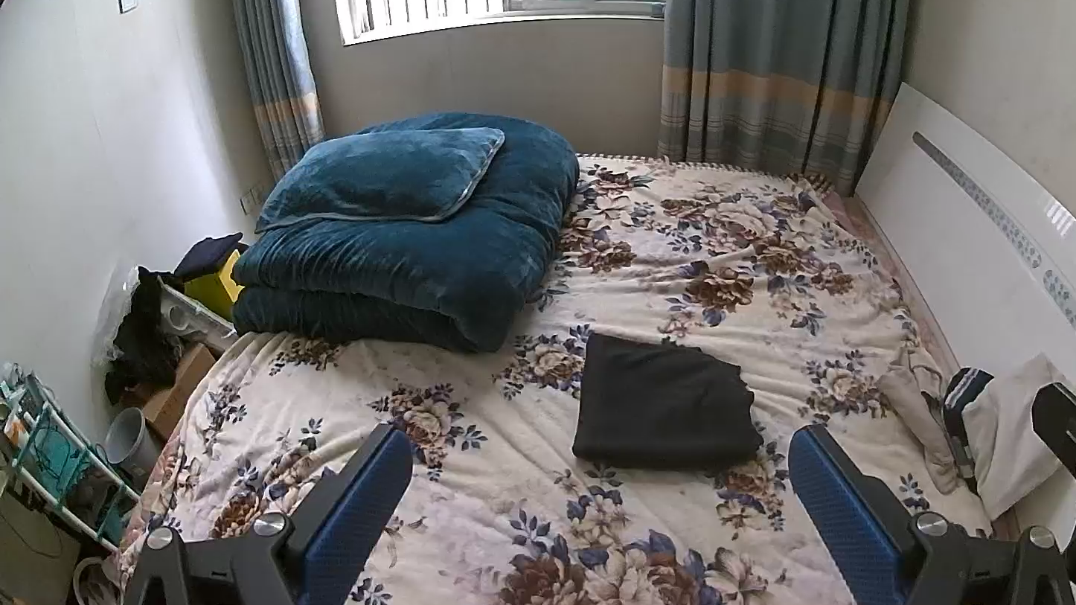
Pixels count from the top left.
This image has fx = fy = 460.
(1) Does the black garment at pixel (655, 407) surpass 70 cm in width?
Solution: No.
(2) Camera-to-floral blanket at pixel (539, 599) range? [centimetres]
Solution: ~52.0 cm.
